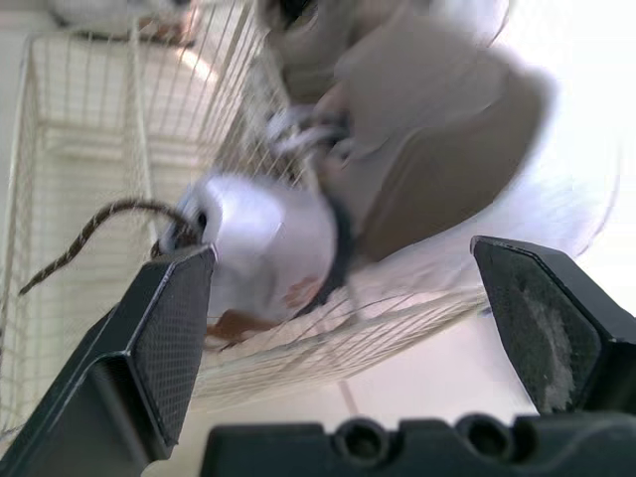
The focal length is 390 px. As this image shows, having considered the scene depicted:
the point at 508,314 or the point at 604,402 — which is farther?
the point at 508,314

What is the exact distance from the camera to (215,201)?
0.374 ft

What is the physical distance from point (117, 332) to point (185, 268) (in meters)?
0.02

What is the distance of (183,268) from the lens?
82 millimetres

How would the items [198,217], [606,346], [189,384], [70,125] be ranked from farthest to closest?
[70,125]
[198,217]
[189,384]
[606,346]

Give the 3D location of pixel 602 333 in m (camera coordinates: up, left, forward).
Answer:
(-0.016, -0.045, 0.060)

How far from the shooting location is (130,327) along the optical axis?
0.06 metres

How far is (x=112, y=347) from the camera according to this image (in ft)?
0.20

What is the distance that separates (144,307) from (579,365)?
75 mm

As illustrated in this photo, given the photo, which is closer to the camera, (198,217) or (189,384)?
(189,384)

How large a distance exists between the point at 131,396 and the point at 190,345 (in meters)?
0.02

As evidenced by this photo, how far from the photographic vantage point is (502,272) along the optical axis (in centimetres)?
9.1

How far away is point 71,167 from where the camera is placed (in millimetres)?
348

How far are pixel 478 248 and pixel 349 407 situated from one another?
0.29 m

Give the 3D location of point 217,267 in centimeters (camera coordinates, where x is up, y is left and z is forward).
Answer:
(-1.0, 3.0, 11.3)

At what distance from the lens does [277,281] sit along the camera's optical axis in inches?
4.85

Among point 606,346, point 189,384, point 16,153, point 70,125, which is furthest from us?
point 70,125

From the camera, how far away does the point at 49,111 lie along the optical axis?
366 mm

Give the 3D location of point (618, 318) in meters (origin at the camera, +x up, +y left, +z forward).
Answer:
(-0.014, -0.049, 0.062)

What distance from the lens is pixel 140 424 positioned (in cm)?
6.5

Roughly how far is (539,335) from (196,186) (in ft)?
0.33

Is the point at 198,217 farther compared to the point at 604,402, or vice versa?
the point at 198,217
